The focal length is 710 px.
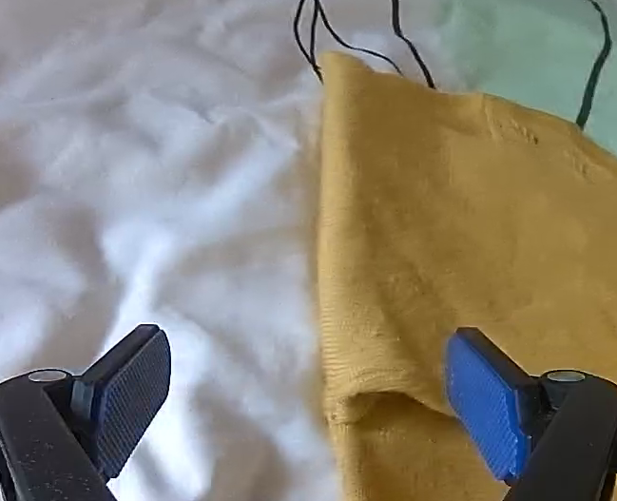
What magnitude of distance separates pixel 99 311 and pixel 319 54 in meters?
0.148

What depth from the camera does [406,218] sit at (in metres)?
0.232

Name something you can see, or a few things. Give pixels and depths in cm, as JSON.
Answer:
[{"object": "yellow garment", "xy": [604, 269], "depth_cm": 24.8}]

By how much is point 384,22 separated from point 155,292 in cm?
17.9

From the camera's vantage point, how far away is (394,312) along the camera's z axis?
0.209 m

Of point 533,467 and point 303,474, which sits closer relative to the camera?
point 533,467

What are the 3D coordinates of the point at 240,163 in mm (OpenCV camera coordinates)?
(-23, -29, 232)

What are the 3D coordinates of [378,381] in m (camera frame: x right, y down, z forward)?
(0.019, 0.035, 0.188)

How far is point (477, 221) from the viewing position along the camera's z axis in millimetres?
245

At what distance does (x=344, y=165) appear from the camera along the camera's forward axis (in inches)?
9.01

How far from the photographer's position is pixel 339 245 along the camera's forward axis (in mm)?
216

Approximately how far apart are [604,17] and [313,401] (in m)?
0.304

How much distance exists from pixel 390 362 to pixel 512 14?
8.74 inches

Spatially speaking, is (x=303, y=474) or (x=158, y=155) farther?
(x=158, y=155)

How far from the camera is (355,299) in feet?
0.678

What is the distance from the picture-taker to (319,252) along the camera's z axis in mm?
216

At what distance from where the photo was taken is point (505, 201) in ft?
0.840

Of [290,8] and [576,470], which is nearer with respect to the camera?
[576,470]
